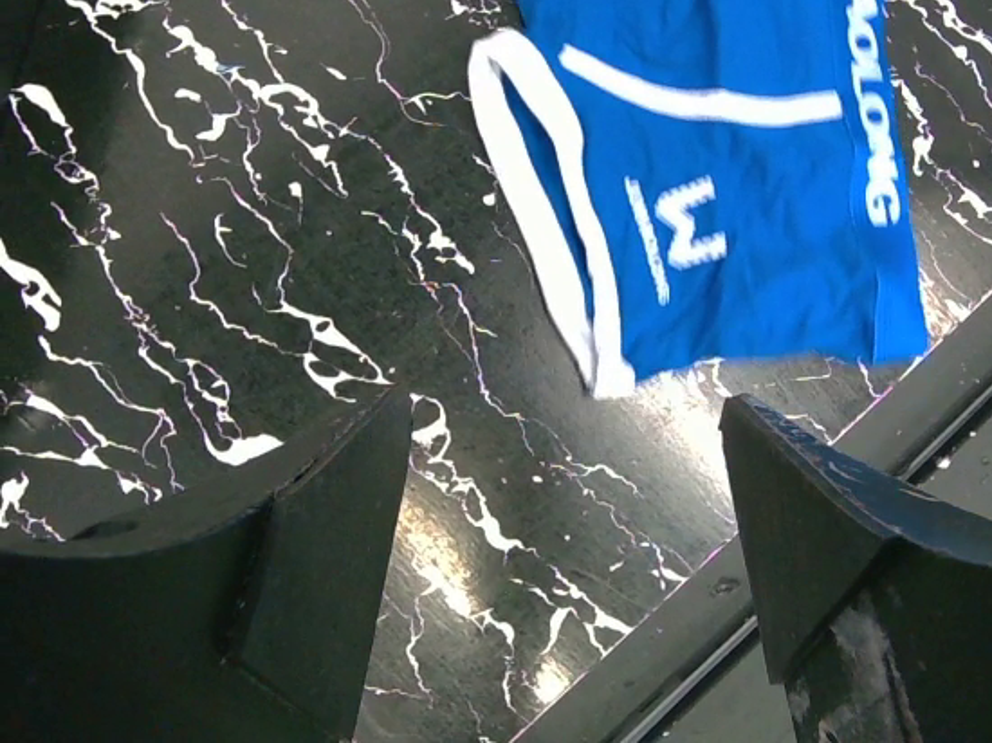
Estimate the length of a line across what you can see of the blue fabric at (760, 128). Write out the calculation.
Real size ≈ 15.9 cm
Edges: (584, 160), (893, 104)
Size in the image = √((893 − 584)² + (160 − 104)²) = 314 px
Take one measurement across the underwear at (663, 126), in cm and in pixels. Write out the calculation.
Real size ≈ 20.5 cm
Edges: (483, 143), (893, 106)
Size in the image = √((893 − 483)² + (143 − 106)²) = 412 px
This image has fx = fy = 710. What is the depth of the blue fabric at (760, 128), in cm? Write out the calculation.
Distance = focal length × real size / size in the image = 710 × 15.9 / 314 = 36.0 cm
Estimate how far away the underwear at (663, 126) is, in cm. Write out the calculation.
Distance = focal length × real size / size in the image = 710 × 20.5 / 412 = 35.3 cm
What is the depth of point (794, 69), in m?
0.344
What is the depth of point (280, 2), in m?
0.336
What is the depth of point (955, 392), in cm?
34.8
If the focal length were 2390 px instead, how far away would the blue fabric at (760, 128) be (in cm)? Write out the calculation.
Distance = focal length × real size / size in the image = 2390 × 15.9 / 314 = 121.0 cm
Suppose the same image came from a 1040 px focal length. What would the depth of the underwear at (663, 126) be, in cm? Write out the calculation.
Distance = focal length × real size / size in the image = 1040 × 20.5 / 412 = 51.7 cm
